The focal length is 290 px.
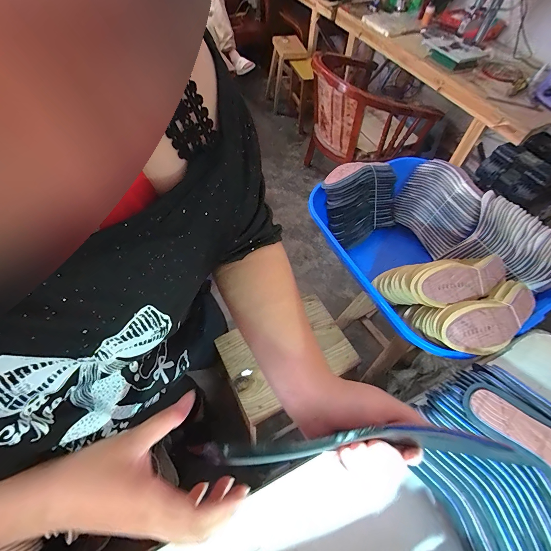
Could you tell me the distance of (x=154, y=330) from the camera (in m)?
0.235

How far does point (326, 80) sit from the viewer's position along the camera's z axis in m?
1.385

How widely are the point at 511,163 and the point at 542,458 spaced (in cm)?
119.1

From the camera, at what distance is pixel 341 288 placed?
1.543 metres

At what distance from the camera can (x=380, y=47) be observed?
1.615 metres

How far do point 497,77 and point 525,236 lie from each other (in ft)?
3.087

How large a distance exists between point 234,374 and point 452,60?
1573mm

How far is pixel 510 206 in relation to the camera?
28.35 inches

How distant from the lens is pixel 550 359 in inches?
22.34

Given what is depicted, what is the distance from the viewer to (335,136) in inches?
62.58

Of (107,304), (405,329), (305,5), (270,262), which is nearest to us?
(107,304)

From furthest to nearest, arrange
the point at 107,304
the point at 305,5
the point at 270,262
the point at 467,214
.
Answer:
the point at 305,5, the point at 467,214, the point at 270,262, the point at 107,304

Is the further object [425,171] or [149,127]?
[425,171]

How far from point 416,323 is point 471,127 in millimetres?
1398

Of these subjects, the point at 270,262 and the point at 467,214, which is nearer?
the point at 270,262

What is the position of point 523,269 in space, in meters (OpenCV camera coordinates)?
(0.589, -0.015, 0.689)

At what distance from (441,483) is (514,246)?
56.9 centimetres

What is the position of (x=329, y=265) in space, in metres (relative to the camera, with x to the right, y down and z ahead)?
(0.308, -0.056, 1.638)

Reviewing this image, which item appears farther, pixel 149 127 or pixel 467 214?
pixel 467 214

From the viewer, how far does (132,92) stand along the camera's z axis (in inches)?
6.34

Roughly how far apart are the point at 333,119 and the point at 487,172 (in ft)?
2.510

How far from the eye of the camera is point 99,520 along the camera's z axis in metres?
0.224

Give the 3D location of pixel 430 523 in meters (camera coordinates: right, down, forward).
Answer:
(0.233, 0.374, 0.437)
